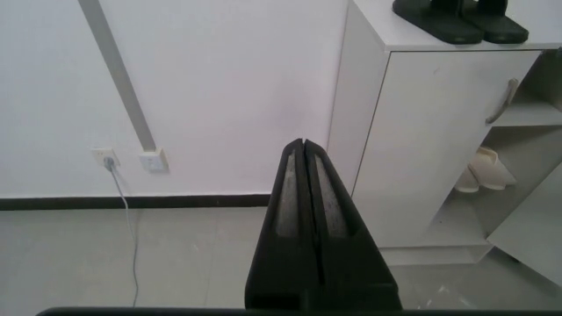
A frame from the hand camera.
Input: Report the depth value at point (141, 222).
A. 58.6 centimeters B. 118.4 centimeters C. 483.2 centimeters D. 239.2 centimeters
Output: B
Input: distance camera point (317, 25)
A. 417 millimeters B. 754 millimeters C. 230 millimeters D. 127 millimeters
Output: B
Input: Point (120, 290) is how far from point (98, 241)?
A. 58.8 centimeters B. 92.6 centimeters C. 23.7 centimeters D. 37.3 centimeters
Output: C
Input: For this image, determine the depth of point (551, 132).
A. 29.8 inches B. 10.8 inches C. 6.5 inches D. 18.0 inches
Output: A
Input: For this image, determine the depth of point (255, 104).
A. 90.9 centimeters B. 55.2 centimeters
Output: A
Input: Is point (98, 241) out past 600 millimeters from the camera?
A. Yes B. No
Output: A
